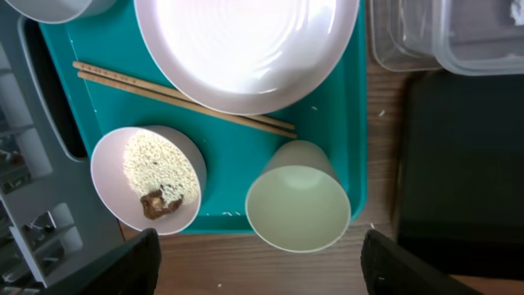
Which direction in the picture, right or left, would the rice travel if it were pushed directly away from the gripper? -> Left.
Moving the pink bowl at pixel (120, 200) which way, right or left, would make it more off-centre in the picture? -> Left.
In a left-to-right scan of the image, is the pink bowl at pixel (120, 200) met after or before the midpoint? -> Before.
